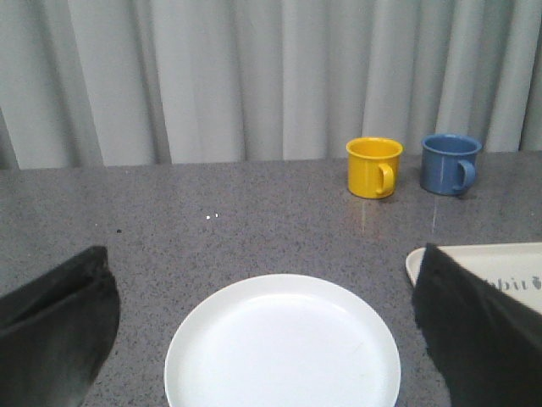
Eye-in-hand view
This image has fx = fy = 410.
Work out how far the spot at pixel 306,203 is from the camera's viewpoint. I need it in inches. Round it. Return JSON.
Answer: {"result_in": 23}
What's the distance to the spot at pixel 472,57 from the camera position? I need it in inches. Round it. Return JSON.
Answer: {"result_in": 25}
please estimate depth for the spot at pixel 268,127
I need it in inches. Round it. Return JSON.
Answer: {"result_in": 28}
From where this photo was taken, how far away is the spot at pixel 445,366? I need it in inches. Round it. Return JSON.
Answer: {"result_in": 3}
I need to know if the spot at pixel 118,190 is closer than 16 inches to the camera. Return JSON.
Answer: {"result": false}
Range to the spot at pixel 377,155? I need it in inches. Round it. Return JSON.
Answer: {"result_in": 24}
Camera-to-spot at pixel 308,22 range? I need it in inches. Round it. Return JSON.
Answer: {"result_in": 25}
